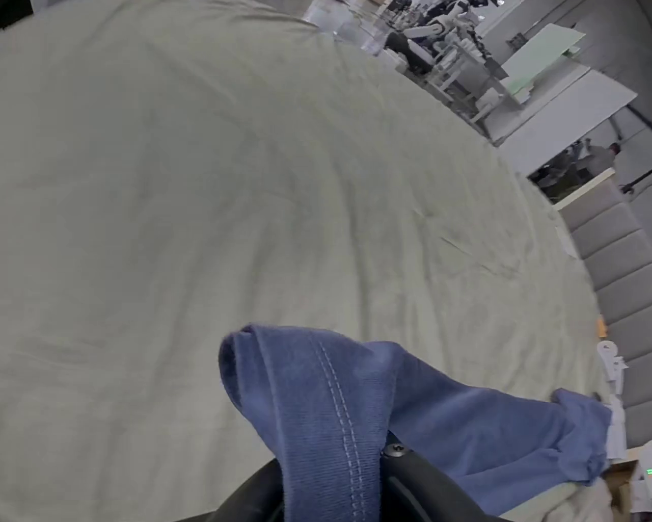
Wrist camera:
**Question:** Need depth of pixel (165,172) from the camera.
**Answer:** It's 21.3cm away.

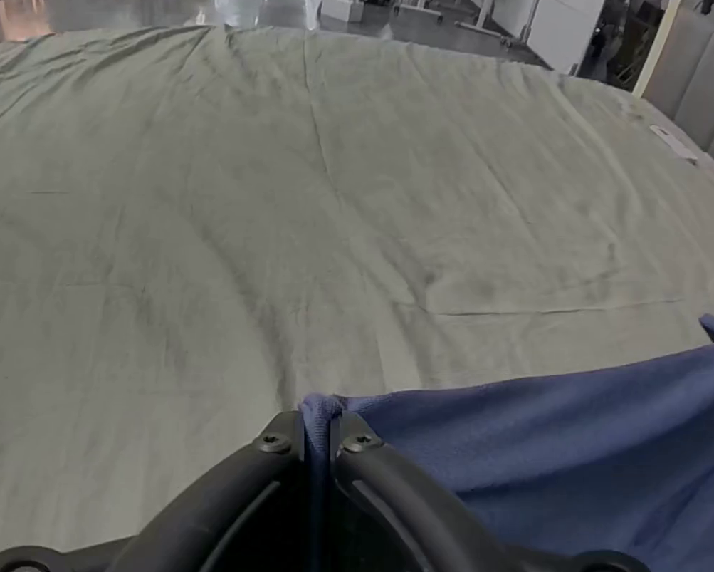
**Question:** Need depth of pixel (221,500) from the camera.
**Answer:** It's 6.9cm away.

